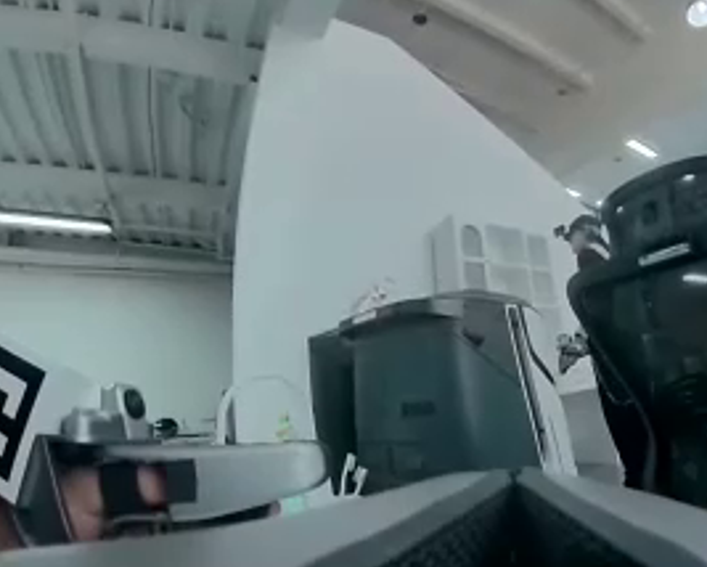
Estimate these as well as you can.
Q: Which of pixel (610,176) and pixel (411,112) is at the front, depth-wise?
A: Pixel (411,112).
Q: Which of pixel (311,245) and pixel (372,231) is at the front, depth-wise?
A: Pixel (311,245).
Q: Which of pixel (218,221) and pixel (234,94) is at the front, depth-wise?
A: Pixel (234,94).
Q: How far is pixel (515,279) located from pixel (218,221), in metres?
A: 2.84 m.
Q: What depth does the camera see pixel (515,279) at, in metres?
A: 2.60 m.
